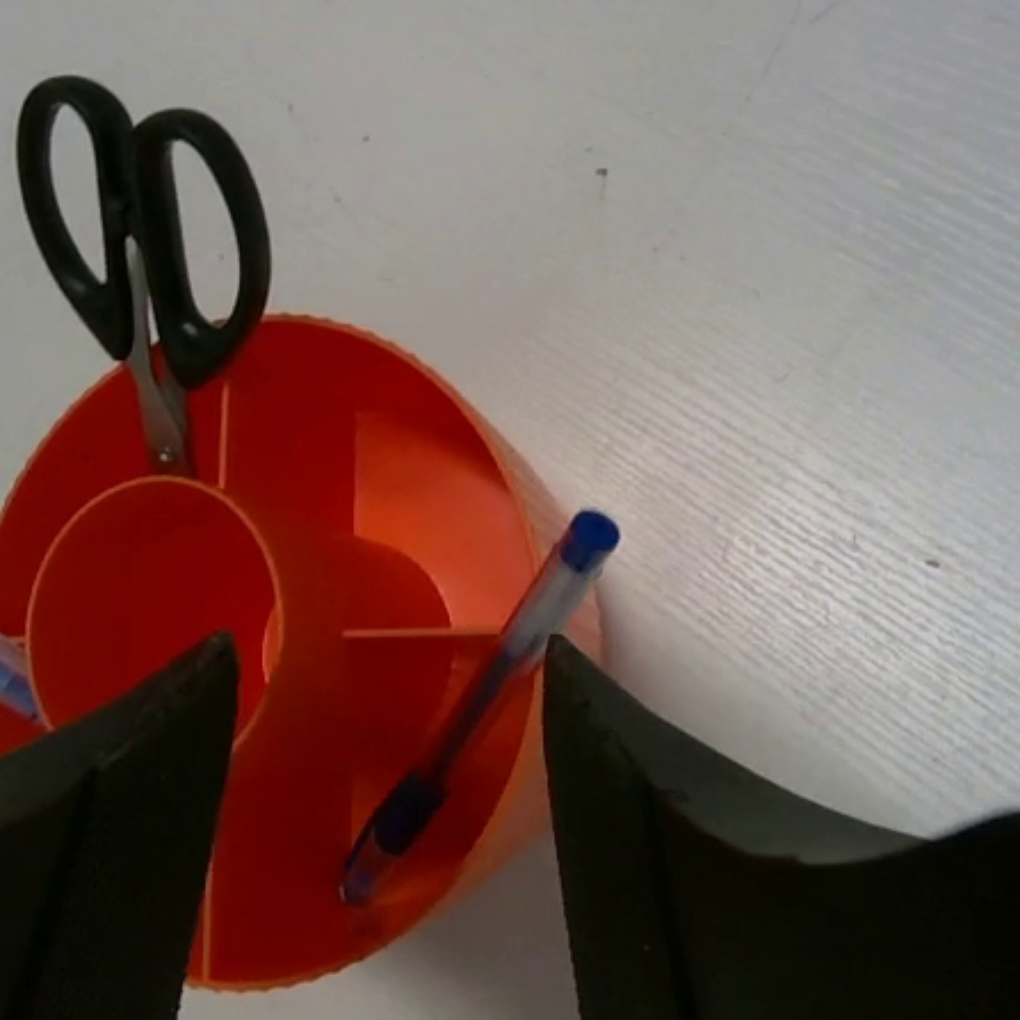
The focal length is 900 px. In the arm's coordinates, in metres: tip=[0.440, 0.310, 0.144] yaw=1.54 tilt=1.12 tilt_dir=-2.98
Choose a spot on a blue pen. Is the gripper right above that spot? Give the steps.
Blue pen: pixel (482, 703)
Where the gripper would land: (470, 674)
Error right in the image ≈ 0.006 m
Error up in the image ≈ -0.007 m
Image right, in the arm's axes = (cos(yaw), sin(yaw)) = (cos(1.54), sin(1.54)) = (0.031, 1.000)
Image up, in the arm's axes = (-sin(yaw), cos(yaw)) = (-1.000, 0.031)
Move = error right × image right + error up × image up = 0.006 × (0.031, 1.000) + (-0.007) × (-1.000, 0.031) = (0.007, 0.006) m
New position = tip + move = (0.440, 0.310) + (0.007, 0.006) = (0.447, 0.316) m
Distance to move = √(0.007² + 0.006²) = 0.009 m
Lined up (within 0.02 m)? 0.009 < 0.02, so yes
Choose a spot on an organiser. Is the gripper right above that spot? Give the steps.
Organiser: pixel (311, 338)
Where the gripper would land: (470, 674)
Error right in the image ≈ -0.034 m
Error up in the image ≈ 0.076 m
Image right, in the arm's axes = (cos(yaw), sin(yaw)) = (cos(1.54), sin(1.54)) = (0.031, 1.000)
Image up, in the arm's axes = (-sin(yaw), cos(yaw)) = (-1.000, 0.031)
Move = error right × image right + error up × image up = -0.034 × (0.031, 1.000) + 0.076 × (-1.000, 0.031) = (-0.077, -0.032) m
New position = tip + move = (0.440, 0.310) + (-0.077, -0.032) = (0.363, 0.278) m
Distance to move = √((-0.077)² + (-0.032)²) = 0.083 m
Lined up (within 0.02 m)? 0.083 ≥ 0.02, so no
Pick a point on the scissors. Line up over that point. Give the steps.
Scissors: pixel (140, 213)
Where the gripper would land: (470, 674)
Error right in the image ≈ -0.054 m
Error up in the image ≈ 0.090 m
Image right, in the arm's axes = (cos(yaw), sin(yaw)) = (cos(1.54), sin(1.54)) = (0.031, 1.000)
Image up, in the arm's axes = (-sin(yaw), cos(yaw)) = (-1.000, 0.031)
Move = error right × image right + error up × image up = -0.054 × (0.031, 1.000) + 0.090 × (-1.000, 0.031) = (-0.092, -0.051) m
New position = tip + move = (0.440, 0.310) + (-0.092, -0.051) = (0.348, 0.259) m
Distance to move = √((-0.092)² + (-0.051)²) = 0.105 m
Lined up to begin with (within 0.02 m)? 0.105 ≥ 0.02, so no
